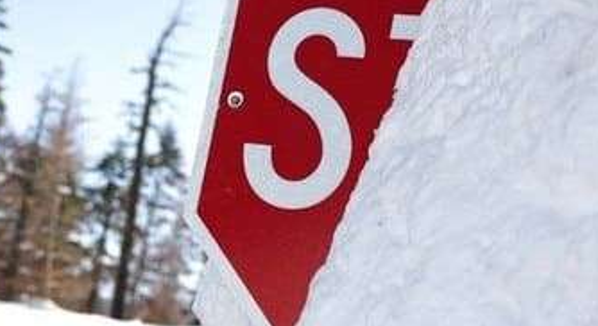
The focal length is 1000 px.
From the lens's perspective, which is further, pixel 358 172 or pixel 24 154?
pixel 24 154

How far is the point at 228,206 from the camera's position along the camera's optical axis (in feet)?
6.06

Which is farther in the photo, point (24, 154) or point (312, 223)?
point (24, 154)

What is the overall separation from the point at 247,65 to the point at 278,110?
104mm

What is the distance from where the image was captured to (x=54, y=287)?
40766 millimetres

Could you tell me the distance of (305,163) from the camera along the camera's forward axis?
1.84 meters

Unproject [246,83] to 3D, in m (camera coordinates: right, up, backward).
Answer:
(-0.10, 0.15, -1.88)

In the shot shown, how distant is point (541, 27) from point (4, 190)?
42895 mm

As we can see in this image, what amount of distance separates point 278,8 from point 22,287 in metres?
40.3

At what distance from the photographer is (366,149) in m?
1.82

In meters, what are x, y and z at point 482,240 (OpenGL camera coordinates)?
(0.22, -0.09, -1.26)

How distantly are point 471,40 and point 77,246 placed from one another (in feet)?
140

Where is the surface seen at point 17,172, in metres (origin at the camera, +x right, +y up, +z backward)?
(-11.99, -0.45, -41.76)

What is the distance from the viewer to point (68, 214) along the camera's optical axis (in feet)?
139

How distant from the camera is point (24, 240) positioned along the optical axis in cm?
4107

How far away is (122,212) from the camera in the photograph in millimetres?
44045

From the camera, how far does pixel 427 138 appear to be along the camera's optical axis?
4.92 feet

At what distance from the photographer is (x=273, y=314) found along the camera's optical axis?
1.81m

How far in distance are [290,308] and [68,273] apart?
135 feet

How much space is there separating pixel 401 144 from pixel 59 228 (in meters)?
42.4
